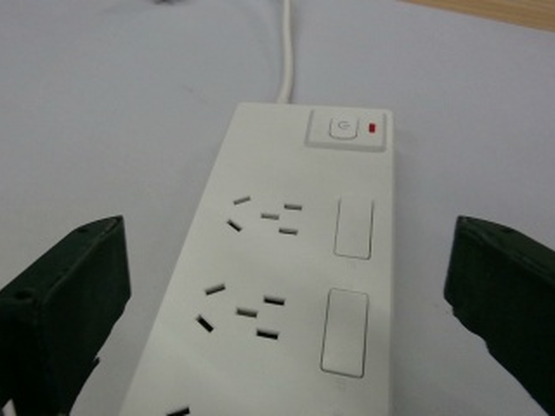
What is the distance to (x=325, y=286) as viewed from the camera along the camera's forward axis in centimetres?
14.2

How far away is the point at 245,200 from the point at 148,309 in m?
0.066

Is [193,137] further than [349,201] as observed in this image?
Yes

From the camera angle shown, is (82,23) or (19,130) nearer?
(19,130)

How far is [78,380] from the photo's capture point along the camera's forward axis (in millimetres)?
68

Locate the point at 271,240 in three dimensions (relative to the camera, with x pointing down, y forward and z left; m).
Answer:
(0.013, 0.156, 0.003)

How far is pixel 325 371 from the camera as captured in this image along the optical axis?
0.124 metres

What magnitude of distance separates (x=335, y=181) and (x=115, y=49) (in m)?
0.243

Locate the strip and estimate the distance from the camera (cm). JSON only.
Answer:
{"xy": [300, 226], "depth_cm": 15.9}

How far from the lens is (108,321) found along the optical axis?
0.080 metres

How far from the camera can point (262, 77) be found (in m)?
0.266

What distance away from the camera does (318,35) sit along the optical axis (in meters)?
0.292

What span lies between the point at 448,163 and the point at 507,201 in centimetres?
3.4

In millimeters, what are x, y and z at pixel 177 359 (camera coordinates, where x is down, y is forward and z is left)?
(53, 129, 35)

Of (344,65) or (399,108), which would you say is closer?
(399,108)

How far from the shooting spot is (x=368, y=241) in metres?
0.153

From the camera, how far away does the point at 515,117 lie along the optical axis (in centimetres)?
22.5

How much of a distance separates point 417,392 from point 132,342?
0.115m
